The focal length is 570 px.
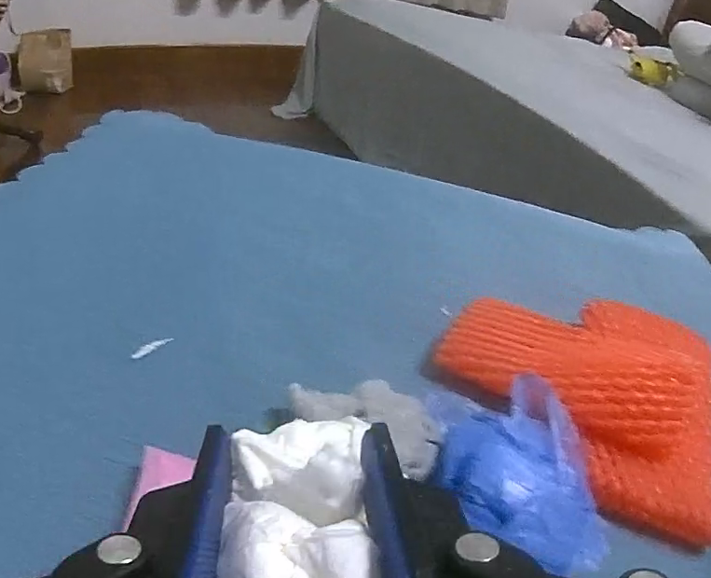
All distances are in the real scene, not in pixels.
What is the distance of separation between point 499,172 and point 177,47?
5.294 ft

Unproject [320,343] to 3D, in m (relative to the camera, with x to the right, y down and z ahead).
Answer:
(-0.018, 0.027, 0.284)

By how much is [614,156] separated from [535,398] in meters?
0.863

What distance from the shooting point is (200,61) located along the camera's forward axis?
2.220 m

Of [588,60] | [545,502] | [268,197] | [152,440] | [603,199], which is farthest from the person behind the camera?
[588,60]

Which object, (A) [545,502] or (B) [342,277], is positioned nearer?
(A) [545,502]

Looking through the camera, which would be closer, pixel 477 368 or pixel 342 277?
pixel 477 368

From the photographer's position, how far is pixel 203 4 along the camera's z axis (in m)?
2.118

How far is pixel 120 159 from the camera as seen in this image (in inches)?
16.55

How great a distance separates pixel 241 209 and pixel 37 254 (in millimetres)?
142

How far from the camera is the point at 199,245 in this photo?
33.7cm

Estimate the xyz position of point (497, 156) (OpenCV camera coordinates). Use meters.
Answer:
(0.312, -0.287, 1.192)

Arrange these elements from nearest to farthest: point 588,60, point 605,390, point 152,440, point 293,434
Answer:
point 293,434, point 152,440, point 605,390, point 588,60

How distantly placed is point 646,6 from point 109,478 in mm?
3539

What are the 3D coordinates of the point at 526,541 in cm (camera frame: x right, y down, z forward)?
(5.8, 8.2, 16.8)

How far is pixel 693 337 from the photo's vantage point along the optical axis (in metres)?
0.304

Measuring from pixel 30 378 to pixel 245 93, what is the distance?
7.038 feet

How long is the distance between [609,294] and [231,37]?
7.478 ft

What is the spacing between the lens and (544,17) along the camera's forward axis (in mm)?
2781

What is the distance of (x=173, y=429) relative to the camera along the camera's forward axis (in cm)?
22.2

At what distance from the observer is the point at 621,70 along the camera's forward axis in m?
1.936

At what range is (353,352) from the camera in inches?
11.12

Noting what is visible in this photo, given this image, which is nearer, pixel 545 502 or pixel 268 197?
pixel 545 502
